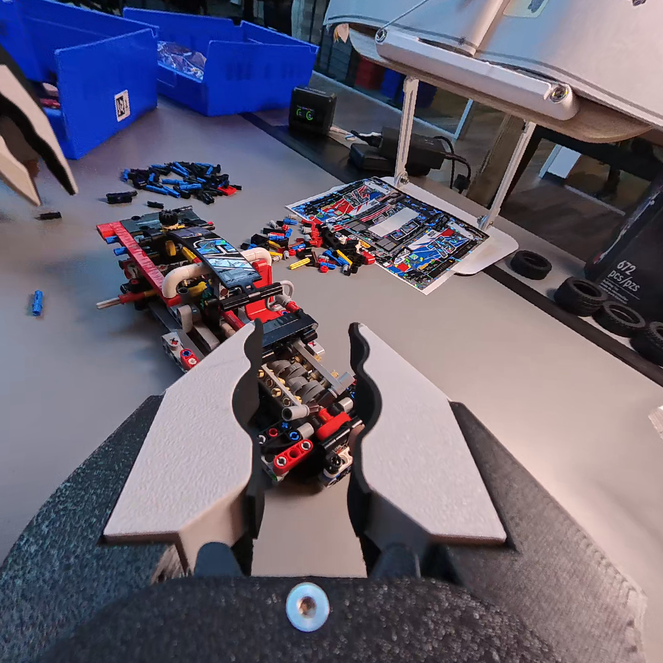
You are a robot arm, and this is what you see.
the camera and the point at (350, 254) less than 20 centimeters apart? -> no
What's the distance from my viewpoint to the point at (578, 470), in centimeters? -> 24.5
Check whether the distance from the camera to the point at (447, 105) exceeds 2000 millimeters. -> yes
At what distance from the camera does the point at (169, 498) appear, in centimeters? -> 6.4
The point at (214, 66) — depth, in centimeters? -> 57.9
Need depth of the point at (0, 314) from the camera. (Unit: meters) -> 0.233
